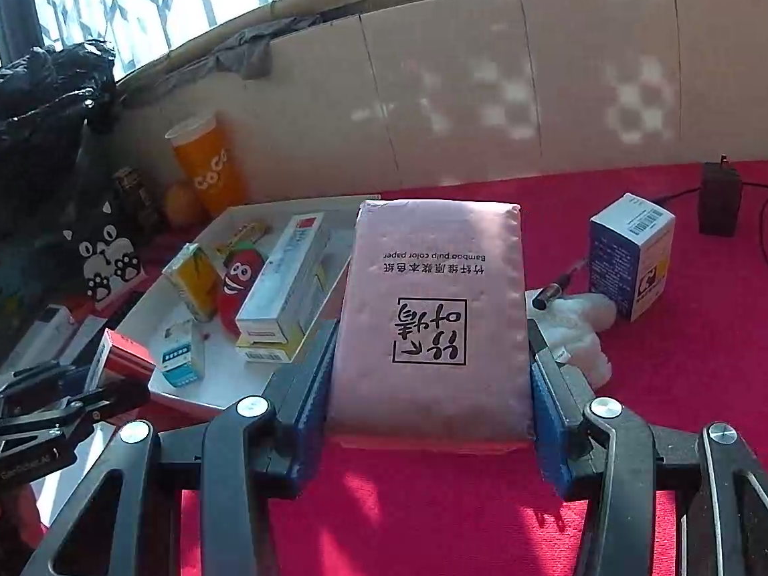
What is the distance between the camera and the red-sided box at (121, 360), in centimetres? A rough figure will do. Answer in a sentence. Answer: In this image, the depth of the red-sided box at (121, 360) is roughly 18 centimetres.
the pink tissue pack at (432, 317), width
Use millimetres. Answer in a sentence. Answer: A grasp on the pink tissue pack at (432, 317) requires a jaw opening of about 47 millimetres.
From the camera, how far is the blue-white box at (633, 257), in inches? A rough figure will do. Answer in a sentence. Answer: Relative to the camera, the blue-white box at (633, 257) sits at a depth of 10 inches.
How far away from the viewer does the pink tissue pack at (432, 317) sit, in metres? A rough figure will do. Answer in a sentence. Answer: The pink tissue pack at (432, 317) lies at roughly 0.10 metres from the camera.
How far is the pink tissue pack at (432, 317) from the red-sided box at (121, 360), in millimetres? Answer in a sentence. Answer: From the pink tissue pack at (432, 317) to the red-sided box at (121, 360) it is 199 millimetres.
